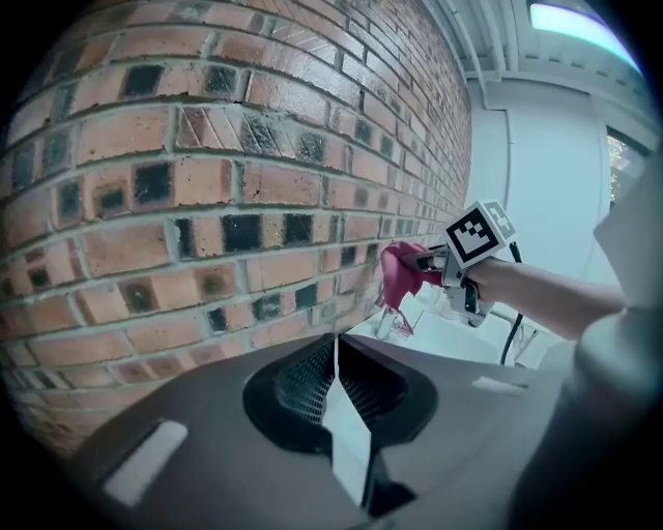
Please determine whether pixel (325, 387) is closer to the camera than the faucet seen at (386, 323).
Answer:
Yep
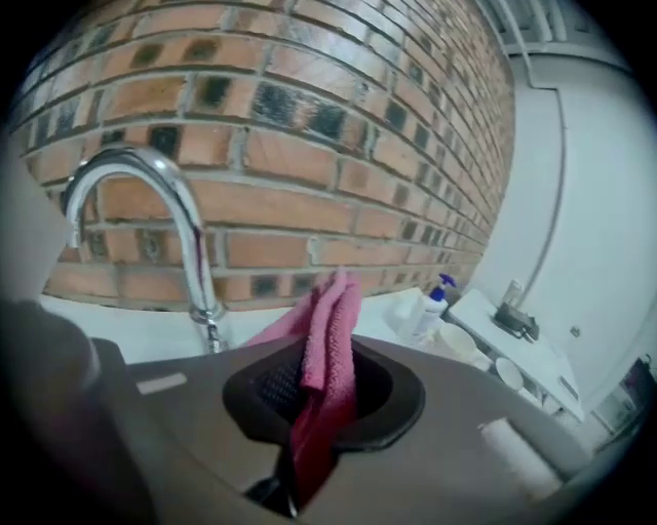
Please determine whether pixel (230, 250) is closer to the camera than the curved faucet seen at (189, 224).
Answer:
Nope
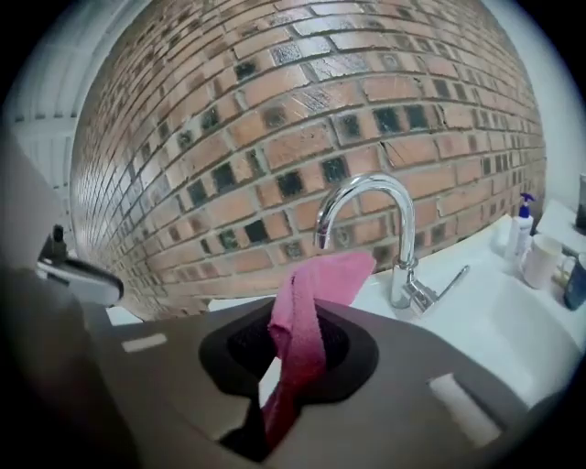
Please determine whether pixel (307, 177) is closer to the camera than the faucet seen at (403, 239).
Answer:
Nope
